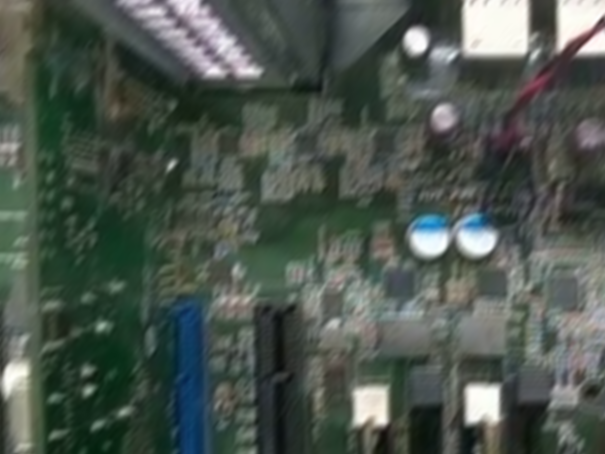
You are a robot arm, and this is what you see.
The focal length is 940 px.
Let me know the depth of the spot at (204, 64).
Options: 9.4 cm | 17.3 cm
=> 17.3 cm
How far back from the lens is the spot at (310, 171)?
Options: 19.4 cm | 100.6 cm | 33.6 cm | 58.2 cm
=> 19.4 cm
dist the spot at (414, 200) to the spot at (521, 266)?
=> 2.6 cm
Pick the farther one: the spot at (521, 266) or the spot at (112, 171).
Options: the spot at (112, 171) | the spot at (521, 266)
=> the spot at (521, 266)
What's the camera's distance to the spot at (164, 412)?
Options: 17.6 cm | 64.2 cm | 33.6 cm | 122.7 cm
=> 17.6 cm
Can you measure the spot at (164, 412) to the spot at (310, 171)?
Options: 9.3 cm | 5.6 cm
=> 5.6 cm
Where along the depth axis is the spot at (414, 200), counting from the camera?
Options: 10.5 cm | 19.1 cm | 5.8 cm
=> 19.1 cm
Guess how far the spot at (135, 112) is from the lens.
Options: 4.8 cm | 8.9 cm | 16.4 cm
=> 16.4 cm
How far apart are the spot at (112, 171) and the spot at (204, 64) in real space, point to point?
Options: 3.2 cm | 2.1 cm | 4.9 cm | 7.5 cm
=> 3.2 cm
